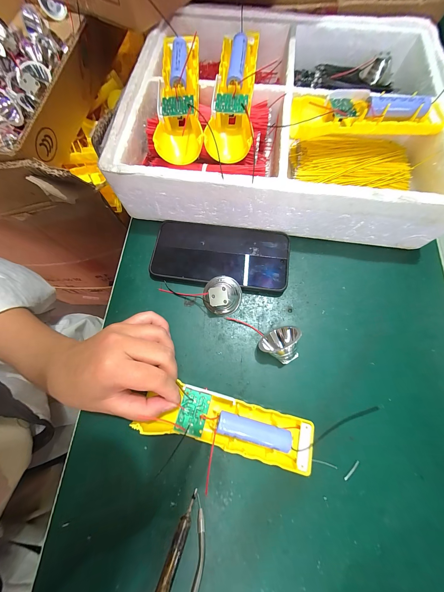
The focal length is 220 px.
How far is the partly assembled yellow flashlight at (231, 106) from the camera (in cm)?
25.4
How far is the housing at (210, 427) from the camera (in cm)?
20.3
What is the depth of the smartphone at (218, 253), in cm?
27.6
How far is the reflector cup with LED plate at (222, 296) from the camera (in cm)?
24.8
